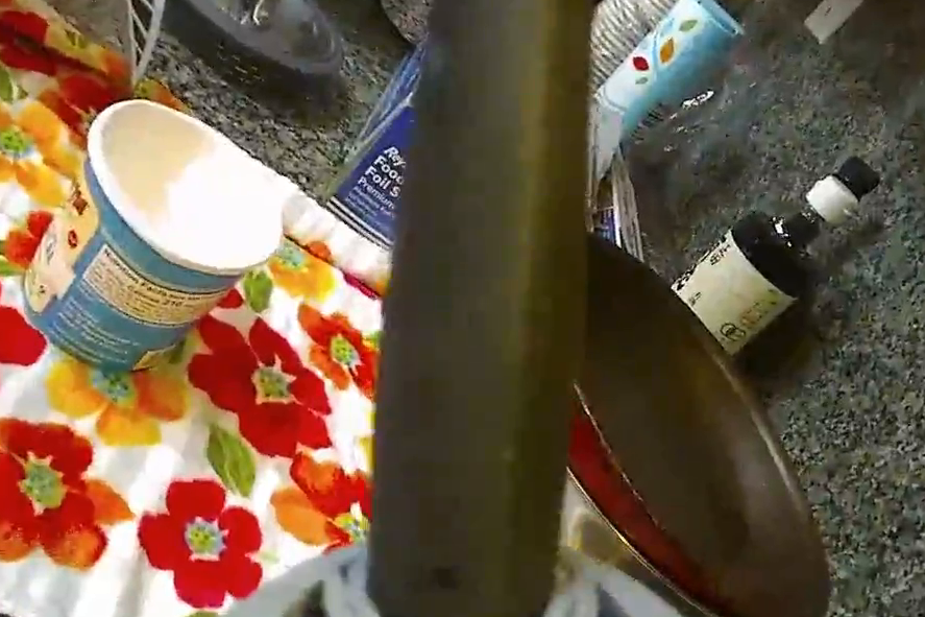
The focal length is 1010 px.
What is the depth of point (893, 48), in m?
0.91
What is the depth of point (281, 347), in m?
0.51
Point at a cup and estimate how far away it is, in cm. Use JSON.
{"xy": [120, 260], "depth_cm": 38.7}
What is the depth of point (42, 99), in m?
0.53
